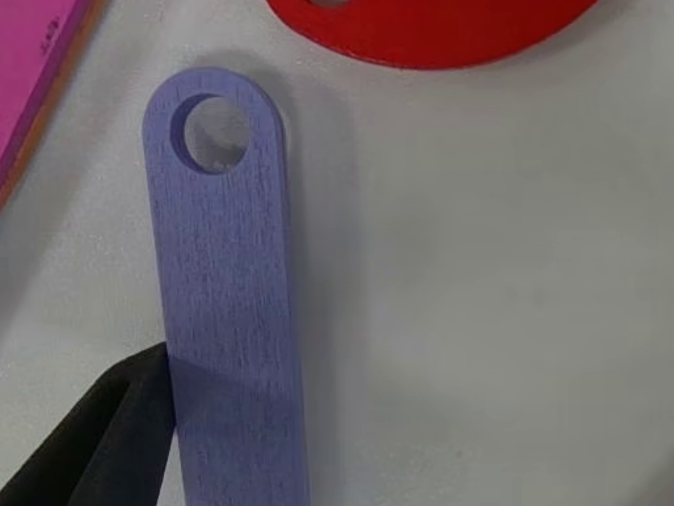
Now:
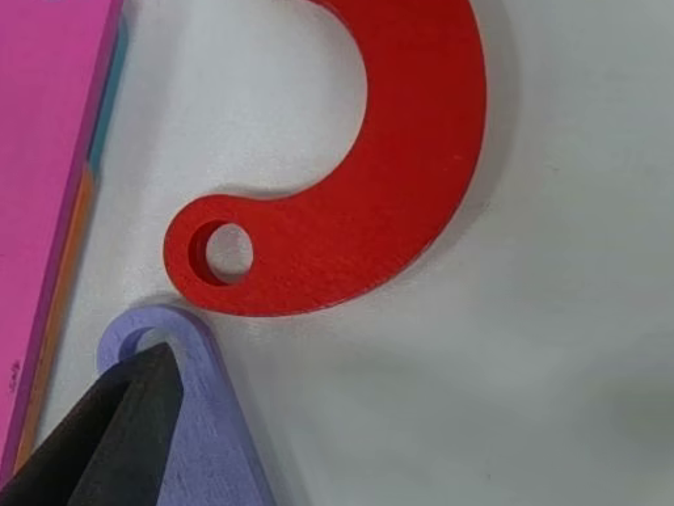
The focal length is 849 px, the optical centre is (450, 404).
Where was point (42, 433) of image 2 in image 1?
[55, 117]
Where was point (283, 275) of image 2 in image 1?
[388, 15]
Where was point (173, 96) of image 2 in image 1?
out of view
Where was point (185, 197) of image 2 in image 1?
out of view
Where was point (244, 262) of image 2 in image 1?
out of view
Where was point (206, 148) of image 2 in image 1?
out of view
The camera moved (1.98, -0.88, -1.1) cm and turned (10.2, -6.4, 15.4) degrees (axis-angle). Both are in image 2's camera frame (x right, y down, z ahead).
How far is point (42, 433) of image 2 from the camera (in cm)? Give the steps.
In image 1: (55, 117)
Lens distortion: small
With the camera's turn undone = (55, 117) rotated by (-10.2, 6.4, -15.4) degrees = (138, 378)
Shift in x = 138 - 42 = 96 px
Pixels from centre = 138 - 450 = -312 px
Depth = (focal length × move right - pixels from centre × move ahead) / shift = (849 × 1.98 - (-312) × (-1.1)) / 96 = (1681.02 - 343.2) / 96 = 1337.82 / 96 = 13.9 cm
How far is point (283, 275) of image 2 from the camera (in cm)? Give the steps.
In image 1: (388, 15)
Lens distortion: small
With the camera's turn undone = (388, 15) rotated by (-10.2, 6.4, -15.4) degrees = (408, 202)
Shift in x = 408 - 283 = 125 px
Pixels from centre = 408 - 450 = -42 px
Depth = (focal length × move right - pixels from centre × move ahead) / shift = (849 × 1.98 - (-42) × (-1.1)) / 125 = (1681.02 - 46.2) / 125 = 1634.82 / 125 = 13.1 cm
